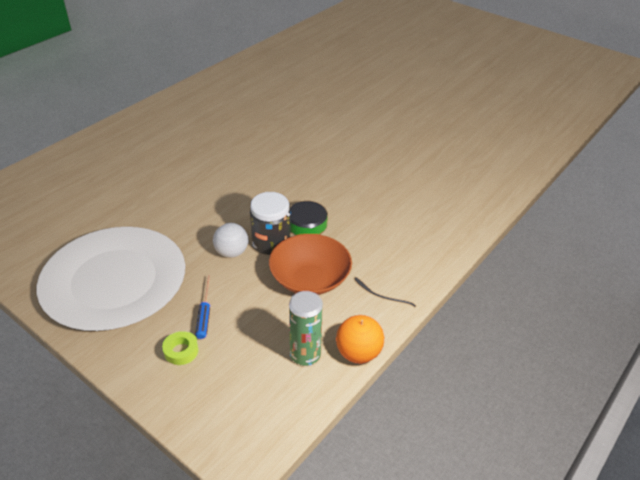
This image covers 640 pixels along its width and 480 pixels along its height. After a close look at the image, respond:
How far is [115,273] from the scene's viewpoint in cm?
120.8

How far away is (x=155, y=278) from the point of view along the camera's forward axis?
1.20 m

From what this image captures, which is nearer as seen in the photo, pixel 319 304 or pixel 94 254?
pixel 319 304

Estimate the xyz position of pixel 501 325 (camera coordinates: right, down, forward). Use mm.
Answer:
(637, 300, 2235)

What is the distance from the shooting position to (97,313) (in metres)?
1.13

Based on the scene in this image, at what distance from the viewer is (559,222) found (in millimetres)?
2648

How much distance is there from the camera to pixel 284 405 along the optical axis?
100.7 cm

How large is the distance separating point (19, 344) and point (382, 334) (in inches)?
61.93

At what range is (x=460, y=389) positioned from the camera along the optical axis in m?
2.04

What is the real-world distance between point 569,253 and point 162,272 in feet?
6.00

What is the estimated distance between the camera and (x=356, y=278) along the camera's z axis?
1207 mm

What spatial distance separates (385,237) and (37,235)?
27.79 inches

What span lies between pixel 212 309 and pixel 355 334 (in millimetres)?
283

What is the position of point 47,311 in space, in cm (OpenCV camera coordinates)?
(-48.1, 12.6, 112.3)

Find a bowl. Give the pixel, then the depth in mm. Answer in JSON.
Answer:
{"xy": [311, 263], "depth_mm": 1236}

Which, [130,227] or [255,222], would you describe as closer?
[255,222]

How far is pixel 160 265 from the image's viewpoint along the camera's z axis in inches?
48.07

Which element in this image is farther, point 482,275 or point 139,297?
point 482,275

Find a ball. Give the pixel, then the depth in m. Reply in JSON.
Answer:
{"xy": [230, 240], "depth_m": 1.205}
